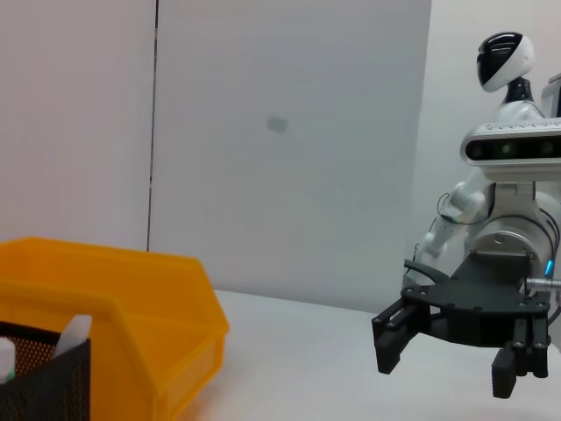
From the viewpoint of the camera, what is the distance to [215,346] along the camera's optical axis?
18.24 inches

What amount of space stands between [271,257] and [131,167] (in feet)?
0.81

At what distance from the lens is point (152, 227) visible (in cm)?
84.9

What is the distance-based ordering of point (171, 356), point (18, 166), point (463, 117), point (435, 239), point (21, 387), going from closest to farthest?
point (21, 387)
point (171, 356)
point (18, 166)
point (435, 239)
point (463, 117)

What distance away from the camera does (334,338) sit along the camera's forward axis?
0.65 metres

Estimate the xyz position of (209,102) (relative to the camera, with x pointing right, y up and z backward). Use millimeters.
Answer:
(-99, 166, -804)

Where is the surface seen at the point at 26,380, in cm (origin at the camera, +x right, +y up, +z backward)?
(-12.1, -8.2, -26.4)

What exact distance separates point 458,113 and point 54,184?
6.397 feet

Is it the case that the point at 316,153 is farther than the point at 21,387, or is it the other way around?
the point at 316,153

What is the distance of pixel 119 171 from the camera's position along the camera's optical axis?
757mm

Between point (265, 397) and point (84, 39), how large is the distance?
470 mm

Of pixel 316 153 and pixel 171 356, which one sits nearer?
pixel 171 356

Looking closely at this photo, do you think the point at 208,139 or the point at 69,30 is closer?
the point at 69,30

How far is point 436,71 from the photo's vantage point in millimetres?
2255

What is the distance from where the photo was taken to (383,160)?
0.76m

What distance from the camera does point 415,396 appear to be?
1.667ft

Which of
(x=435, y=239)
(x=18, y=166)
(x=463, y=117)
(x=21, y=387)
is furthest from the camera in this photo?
(x=463, y=117)

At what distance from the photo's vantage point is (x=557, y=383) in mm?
557

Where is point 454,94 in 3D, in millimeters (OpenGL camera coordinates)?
(750, 494, -2244)

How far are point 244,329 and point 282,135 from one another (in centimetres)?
29.1

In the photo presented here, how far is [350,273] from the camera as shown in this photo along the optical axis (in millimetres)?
784

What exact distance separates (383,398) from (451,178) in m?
1.92

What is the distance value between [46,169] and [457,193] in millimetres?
1421
